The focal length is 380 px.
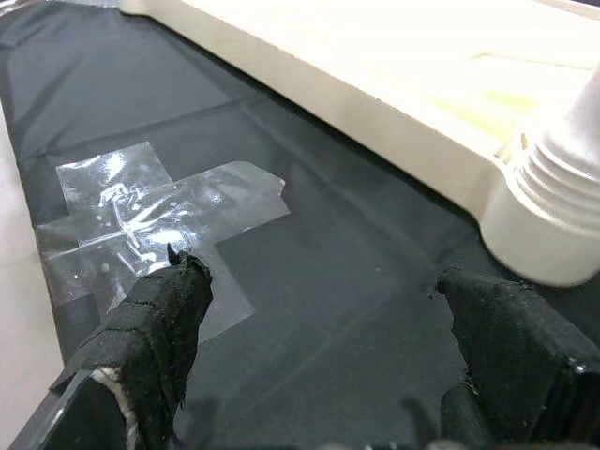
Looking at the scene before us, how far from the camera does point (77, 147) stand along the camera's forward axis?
238 mm

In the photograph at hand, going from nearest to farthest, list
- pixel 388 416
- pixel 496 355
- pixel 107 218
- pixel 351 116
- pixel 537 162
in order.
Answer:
pixel 496 355 → pixel 388 416 → pixel 537 162 → pixel 107 218 → pixel 351 116

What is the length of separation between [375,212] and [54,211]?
16.9 cm

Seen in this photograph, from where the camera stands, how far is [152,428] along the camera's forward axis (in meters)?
0.069

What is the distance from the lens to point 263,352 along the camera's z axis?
15.0 cm

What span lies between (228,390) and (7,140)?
0.227 meters

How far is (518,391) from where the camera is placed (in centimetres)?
7.0

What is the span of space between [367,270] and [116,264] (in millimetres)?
117

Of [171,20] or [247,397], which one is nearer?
[247,397]

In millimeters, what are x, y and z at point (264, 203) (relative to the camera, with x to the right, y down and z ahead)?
(-21, -11, 209)

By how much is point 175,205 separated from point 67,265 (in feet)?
0.190

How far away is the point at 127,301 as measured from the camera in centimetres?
7.6

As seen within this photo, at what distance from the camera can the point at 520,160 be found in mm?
171

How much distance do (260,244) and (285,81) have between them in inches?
5.70

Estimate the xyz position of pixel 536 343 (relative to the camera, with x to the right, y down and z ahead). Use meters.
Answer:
(0.040, 0.021, 0.066)

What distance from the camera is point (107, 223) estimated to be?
7.61 inches

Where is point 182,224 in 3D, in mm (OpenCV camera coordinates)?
(-62, 0, 195)

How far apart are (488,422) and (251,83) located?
28.8 centimetres

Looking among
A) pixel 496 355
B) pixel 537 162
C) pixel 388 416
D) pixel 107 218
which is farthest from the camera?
pixel 107 218

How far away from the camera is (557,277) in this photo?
17.2 centimetres

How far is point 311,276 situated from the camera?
177mm

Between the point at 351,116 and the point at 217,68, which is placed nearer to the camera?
the point at 351,116

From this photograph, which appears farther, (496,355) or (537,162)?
(537,162)
